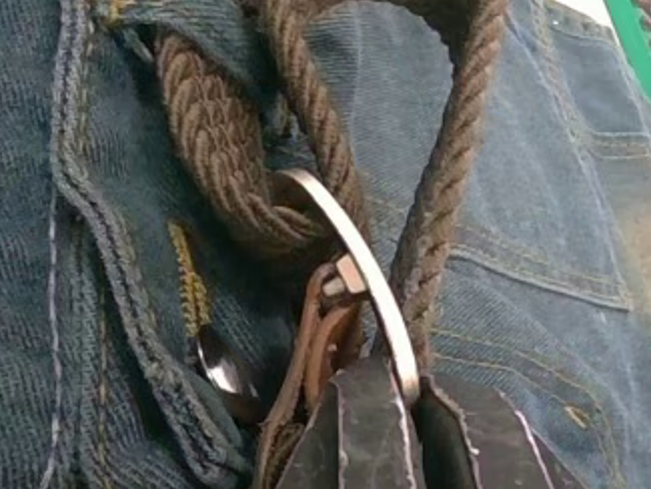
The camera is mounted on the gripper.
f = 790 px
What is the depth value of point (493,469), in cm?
6.9 cm
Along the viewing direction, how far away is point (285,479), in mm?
70 mm
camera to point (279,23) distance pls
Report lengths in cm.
11.3 cm
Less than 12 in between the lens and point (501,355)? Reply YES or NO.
YES
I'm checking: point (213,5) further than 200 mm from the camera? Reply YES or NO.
NO
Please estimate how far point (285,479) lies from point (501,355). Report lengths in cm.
12.6 cm
